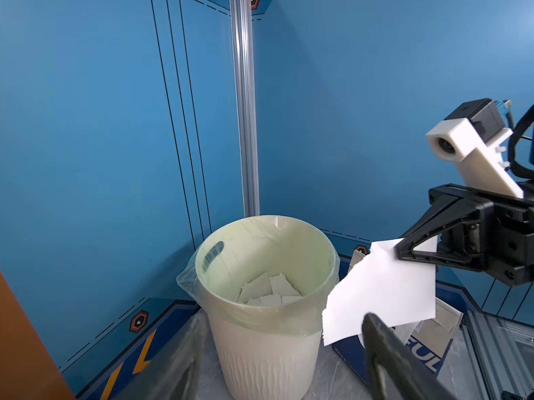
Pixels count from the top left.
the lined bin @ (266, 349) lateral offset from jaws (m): left 0.03
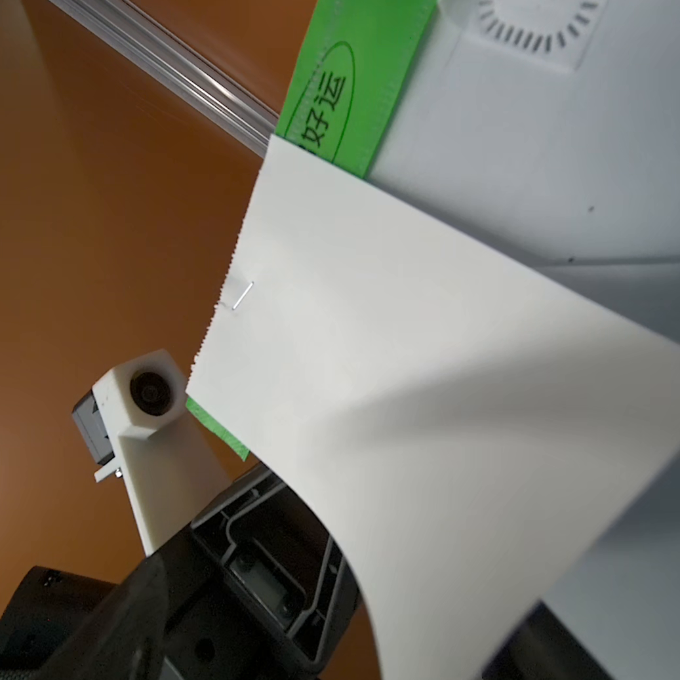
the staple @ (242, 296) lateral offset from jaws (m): left 0.03
